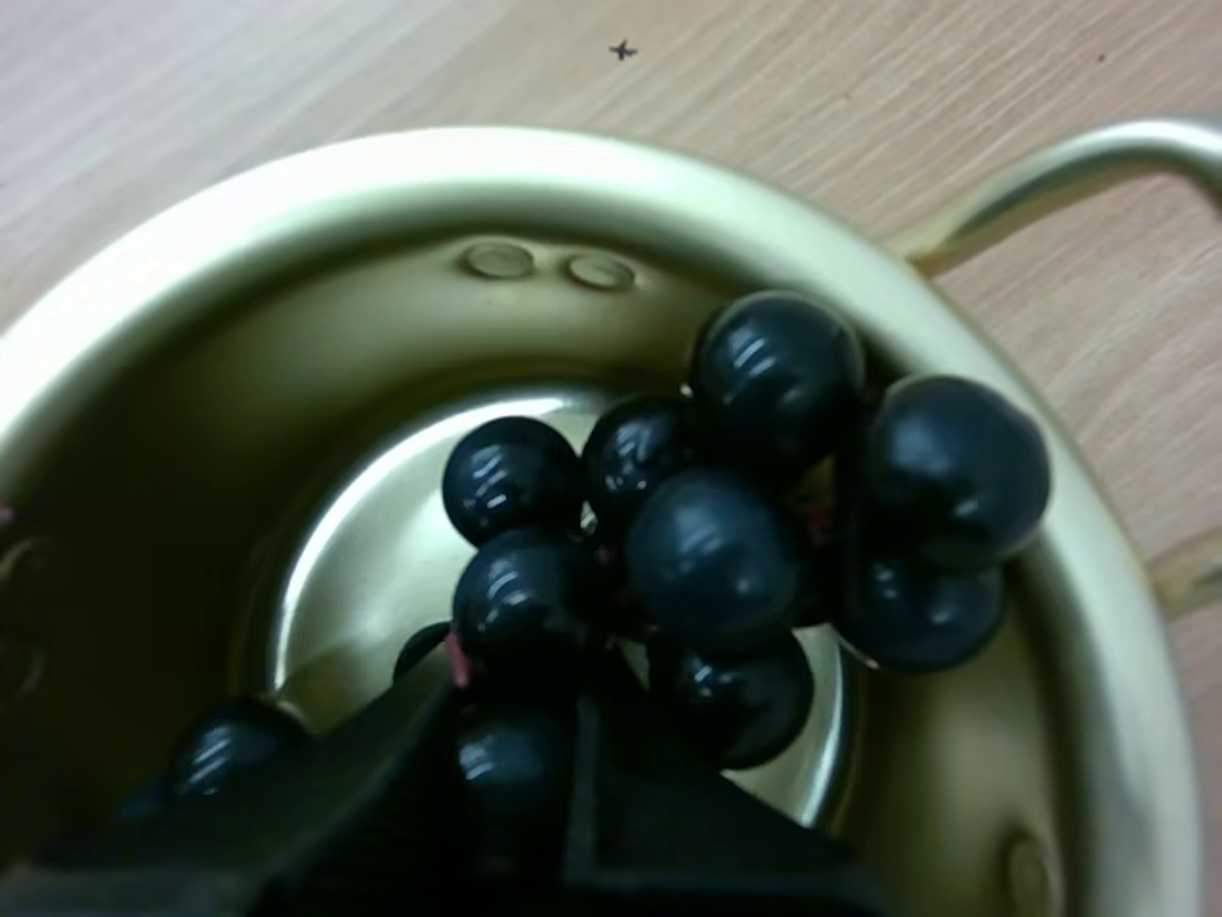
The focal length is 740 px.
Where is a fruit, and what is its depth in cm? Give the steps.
Pixel: (510, 476)
Edge pixels: (441, 489), (578, 467)
Span in the image = √((578 − 441)² + (489 − 467)²) = 139 px
True span ≈ 2.0 cm
Distance = focal length × true span / span in the image = 740 × 2.0 / 139 = 10.6 cm
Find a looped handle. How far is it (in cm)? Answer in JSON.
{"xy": [1104, 161], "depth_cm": 7.5}
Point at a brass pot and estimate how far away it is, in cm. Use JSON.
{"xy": [235, 402], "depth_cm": 11.7}
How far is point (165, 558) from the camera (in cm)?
12.7
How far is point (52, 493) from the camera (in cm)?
10.1
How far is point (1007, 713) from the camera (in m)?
0.095
